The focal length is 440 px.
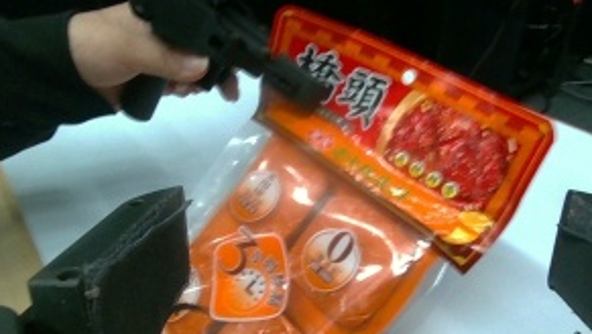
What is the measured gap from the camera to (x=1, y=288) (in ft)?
1.134

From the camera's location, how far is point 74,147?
496 millimetres

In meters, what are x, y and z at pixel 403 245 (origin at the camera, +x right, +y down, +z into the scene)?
(0.059, 0.043, 0.235)

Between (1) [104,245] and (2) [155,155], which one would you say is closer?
(1) [104,245]

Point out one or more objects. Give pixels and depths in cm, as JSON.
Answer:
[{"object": "orange sausage packet", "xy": [342, 243], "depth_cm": 25.0}]

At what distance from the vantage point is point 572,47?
5.023 feet

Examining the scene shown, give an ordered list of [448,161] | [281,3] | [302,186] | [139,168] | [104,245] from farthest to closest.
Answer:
1. [281,3]
2. [139,168]
3. [302,186]
4. [448,161]
5. [104,245]

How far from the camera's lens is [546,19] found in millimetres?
1687

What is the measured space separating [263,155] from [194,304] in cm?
10.4

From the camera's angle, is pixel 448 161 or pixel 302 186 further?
pixel 302 186

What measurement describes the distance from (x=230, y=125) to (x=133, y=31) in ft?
0.754

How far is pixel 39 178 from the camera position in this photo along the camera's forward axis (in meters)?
0.455

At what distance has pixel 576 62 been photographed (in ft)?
6.703

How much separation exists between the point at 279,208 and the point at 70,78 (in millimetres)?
168

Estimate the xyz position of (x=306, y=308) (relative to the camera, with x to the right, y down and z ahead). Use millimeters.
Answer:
(6, 79, 244)

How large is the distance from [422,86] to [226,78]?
0.141m

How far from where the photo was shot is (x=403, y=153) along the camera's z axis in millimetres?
256

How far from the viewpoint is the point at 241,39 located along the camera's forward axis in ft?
0.920
